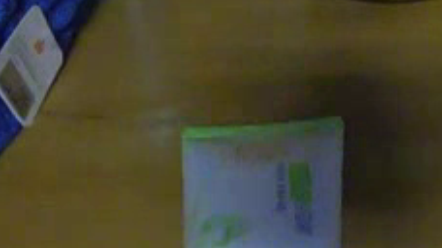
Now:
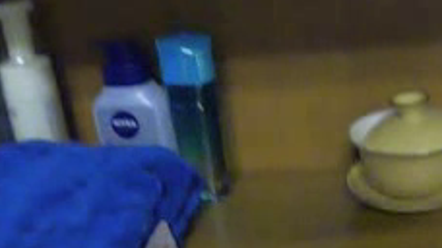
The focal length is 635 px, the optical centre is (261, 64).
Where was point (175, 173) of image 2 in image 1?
out of view
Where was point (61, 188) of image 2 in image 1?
out of view
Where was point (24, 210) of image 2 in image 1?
out of view
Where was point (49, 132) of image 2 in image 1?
out of view
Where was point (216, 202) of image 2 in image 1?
out of view
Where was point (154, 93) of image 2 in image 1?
out of view
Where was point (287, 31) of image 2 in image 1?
out of view
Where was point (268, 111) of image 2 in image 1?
out of view
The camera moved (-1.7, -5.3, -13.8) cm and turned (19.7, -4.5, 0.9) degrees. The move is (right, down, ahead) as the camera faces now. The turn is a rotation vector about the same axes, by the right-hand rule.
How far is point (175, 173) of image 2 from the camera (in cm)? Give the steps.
Match in image 1: out of view, so can't triangulate
Depth ≈ 46.3 cm
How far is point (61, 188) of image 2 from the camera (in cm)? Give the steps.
Match in image 1: out of view, so can't triangulate
Depth ≈ 44.3 cm
